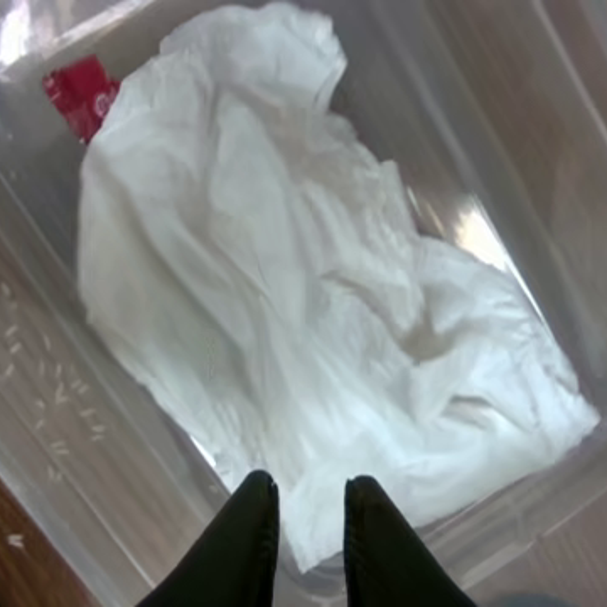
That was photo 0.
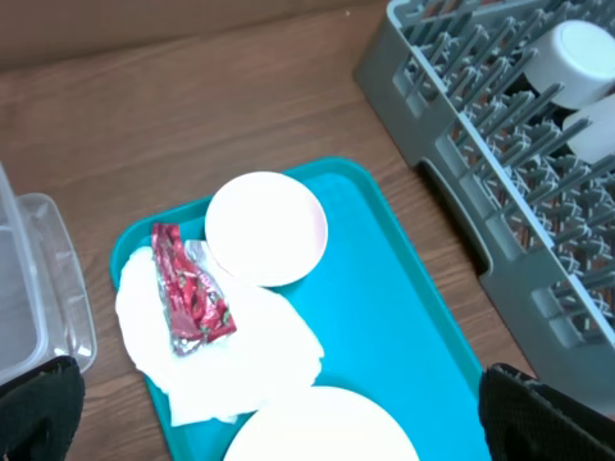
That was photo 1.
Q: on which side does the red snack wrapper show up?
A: Left
